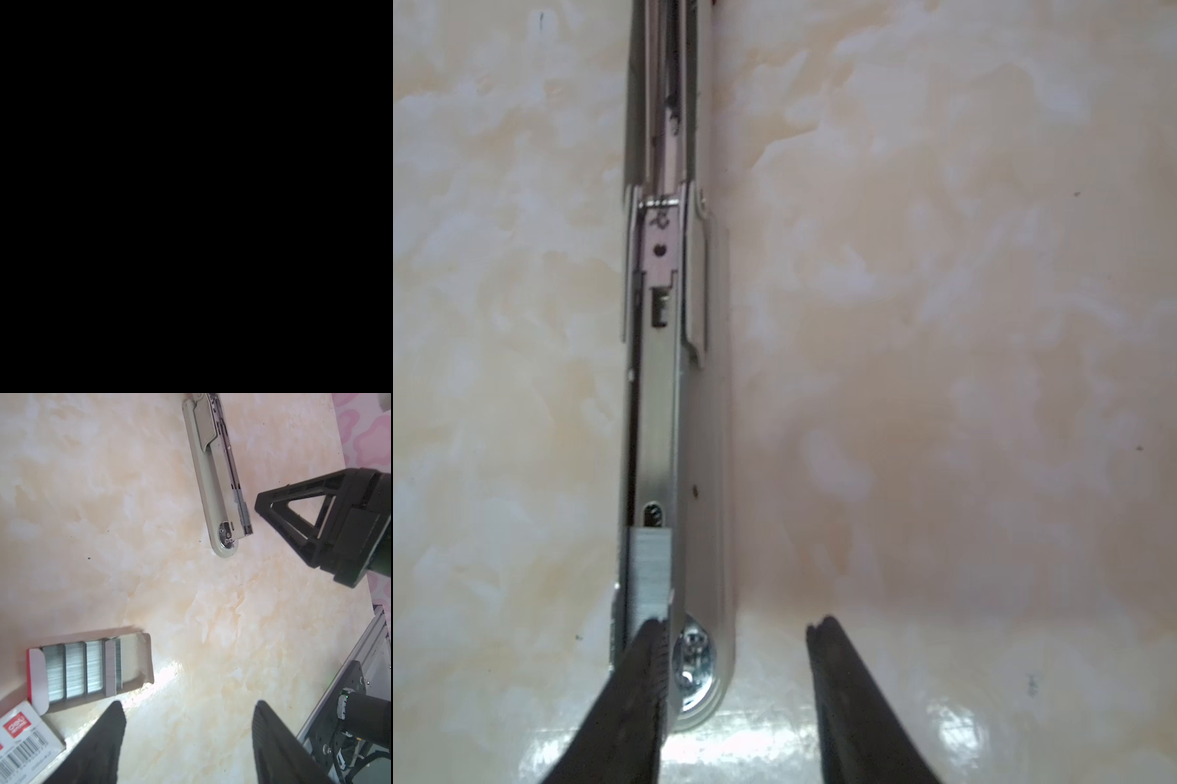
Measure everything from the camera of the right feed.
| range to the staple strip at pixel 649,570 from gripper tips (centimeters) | 3.2 |
